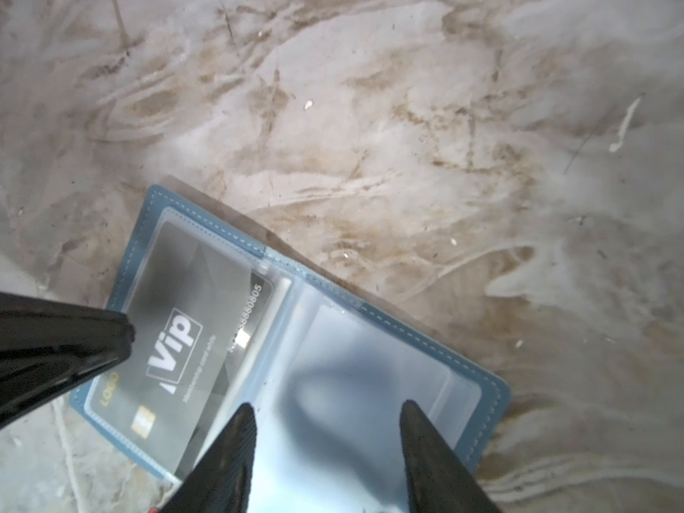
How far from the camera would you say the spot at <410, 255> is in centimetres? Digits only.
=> 11.0
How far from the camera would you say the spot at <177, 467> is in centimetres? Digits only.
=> 11.8
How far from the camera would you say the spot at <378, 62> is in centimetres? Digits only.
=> 11.2
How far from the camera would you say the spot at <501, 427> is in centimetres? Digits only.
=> 10.6
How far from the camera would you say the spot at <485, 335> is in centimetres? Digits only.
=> 10.6
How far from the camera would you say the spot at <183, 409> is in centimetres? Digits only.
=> 11.7
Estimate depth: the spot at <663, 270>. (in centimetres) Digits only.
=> 9.9
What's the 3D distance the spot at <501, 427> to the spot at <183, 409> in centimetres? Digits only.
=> 12.3
